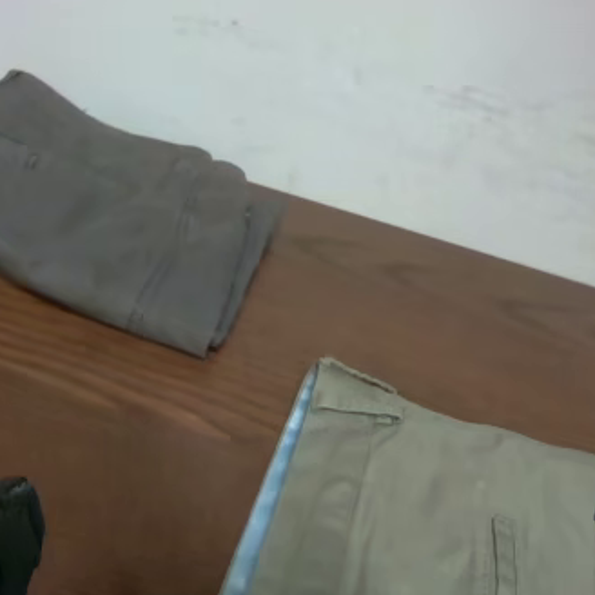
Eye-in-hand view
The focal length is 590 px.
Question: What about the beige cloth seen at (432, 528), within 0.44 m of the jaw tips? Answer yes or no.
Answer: yes

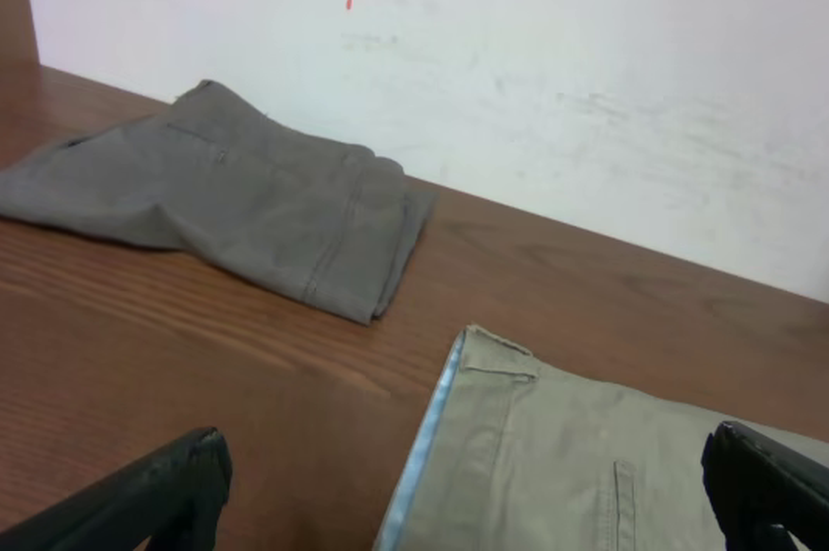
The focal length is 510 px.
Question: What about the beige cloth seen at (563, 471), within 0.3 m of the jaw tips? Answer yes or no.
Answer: yes

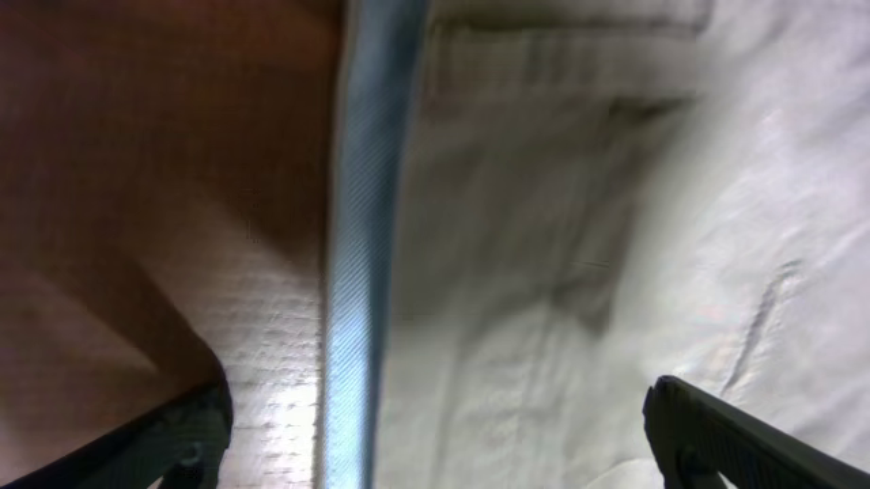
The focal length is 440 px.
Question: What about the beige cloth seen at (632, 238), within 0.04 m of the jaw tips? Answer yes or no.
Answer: no

